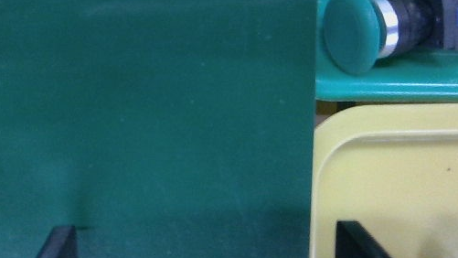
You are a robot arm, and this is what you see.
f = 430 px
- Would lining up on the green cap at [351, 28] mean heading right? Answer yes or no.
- Yes.
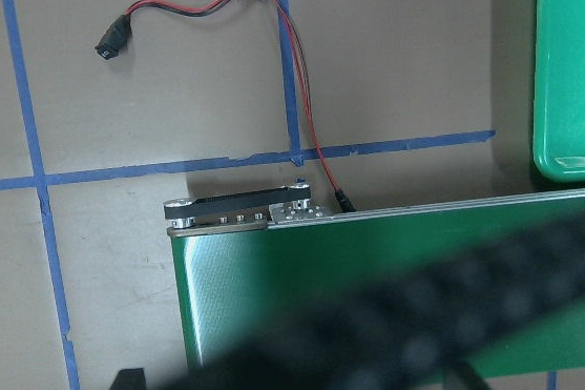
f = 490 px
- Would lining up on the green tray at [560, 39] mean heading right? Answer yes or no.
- Yes.
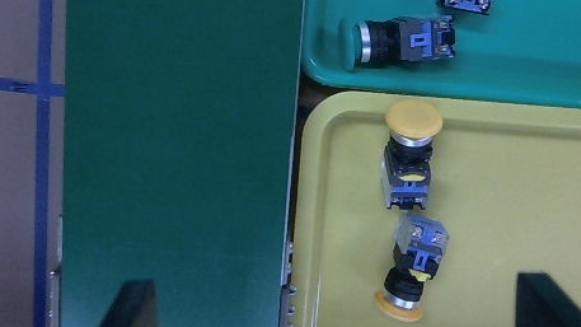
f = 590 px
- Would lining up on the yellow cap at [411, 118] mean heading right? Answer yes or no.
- Yes.
